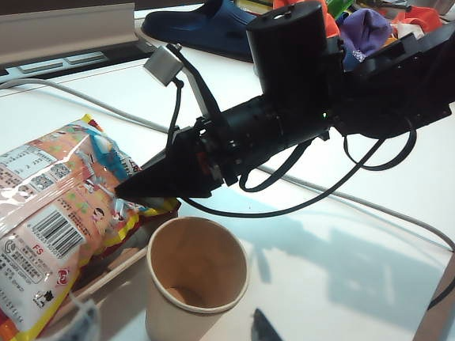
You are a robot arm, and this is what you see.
- how far ahead of the gripper tips is the cup along its axis
[1] 168 millimeters [2] 1425 millimeters [3] 343 millimeters [4] 699 millimeters
- 1
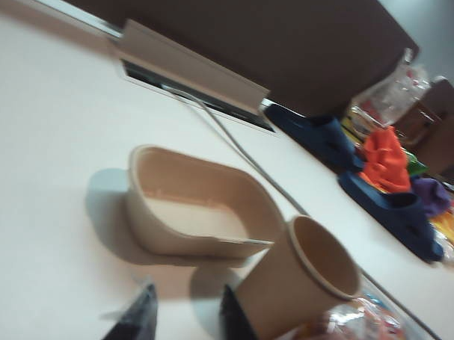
- how far ahead of the gripper tips is the cup along its axis
[1] 53 millimeters [2] 26 millimeters [3] 12 millimeters [4] 110 millimeters
- 4
